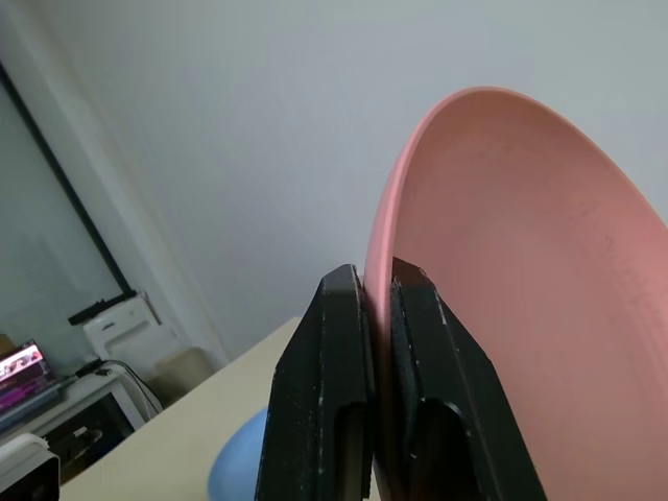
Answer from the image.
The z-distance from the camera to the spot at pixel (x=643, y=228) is 185 millimeters.
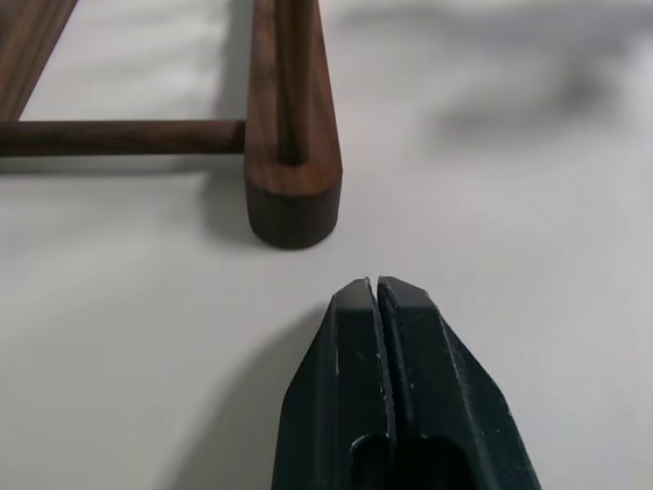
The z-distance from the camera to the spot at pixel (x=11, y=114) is 135 millimeters.
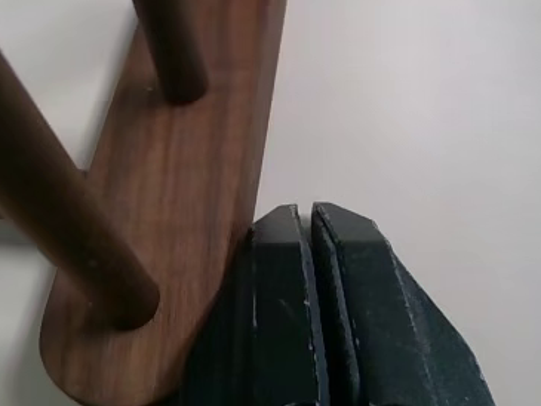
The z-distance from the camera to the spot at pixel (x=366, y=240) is 79 millimeters.
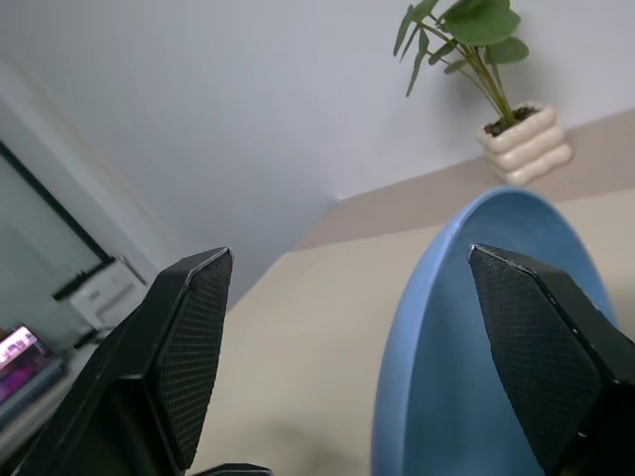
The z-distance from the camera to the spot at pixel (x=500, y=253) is 89 millimeters.
